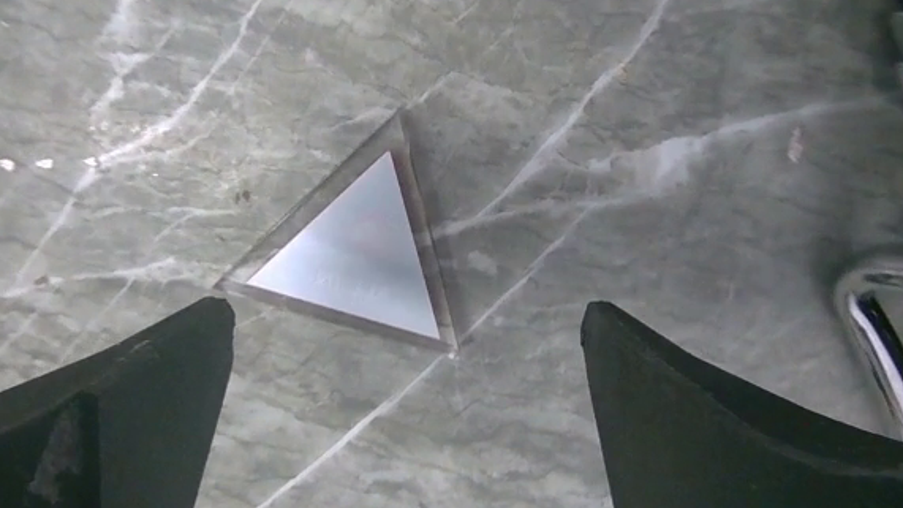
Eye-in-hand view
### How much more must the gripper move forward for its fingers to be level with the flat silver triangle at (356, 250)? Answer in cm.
I'd say 4 centimeters.

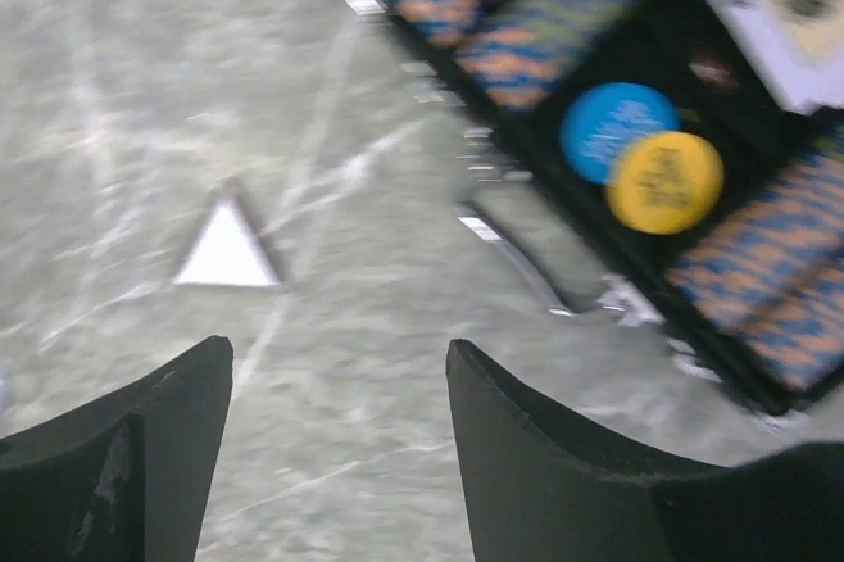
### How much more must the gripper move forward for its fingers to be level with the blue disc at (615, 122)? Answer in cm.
I'd say 15 centimeters.

